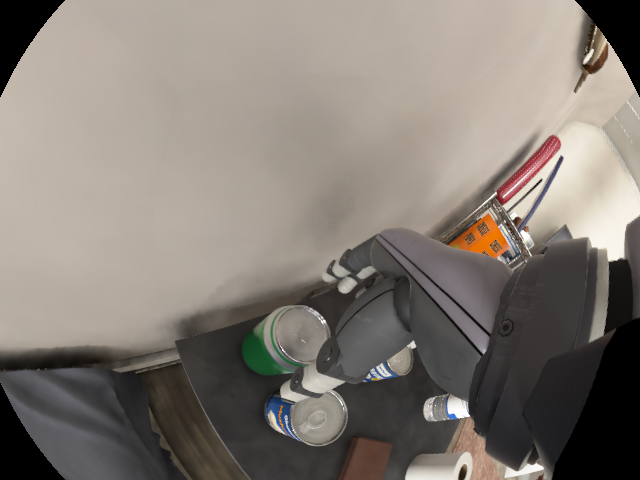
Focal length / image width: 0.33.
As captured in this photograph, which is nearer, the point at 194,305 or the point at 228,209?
the point at 228,209

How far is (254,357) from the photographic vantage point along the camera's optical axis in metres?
0.19

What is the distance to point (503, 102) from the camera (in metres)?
0.14

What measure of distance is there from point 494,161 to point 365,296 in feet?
1.58

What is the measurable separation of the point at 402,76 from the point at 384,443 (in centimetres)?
43.9

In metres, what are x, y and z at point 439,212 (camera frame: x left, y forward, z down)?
(-0.288, 0.450, -0.066)

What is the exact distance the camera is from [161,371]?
416mm

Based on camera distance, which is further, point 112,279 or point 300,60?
point 112,279

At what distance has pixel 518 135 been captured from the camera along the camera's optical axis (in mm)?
263

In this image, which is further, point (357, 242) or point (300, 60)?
point (357, 242)

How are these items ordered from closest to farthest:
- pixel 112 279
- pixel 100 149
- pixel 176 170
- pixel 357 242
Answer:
pixel 100 149, pixel 176 170, pixel 112 279, pixel 357 242

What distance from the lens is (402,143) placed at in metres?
0.14

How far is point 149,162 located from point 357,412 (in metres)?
0.38

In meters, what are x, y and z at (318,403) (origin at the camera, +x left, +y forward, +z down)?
(0.002, 0.173, 0.170)

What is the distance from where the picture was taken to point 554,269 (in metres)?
0.02

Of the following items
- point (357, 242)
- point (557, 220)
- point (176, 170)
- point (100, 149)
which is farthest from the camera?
point (557, 220)

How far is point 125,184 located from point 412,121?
0.17 metres

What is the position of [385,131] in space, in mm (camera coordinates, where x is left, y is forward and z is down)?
(-42, 119, -70)

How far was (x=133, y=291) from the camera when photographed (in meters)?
0.12

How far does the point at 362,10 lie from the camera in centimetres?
4.5

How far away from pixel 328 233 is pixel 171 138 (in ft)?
0.58

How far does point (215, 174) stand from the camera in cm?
8.9

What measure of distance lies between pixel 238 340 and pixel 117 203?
0.23 m
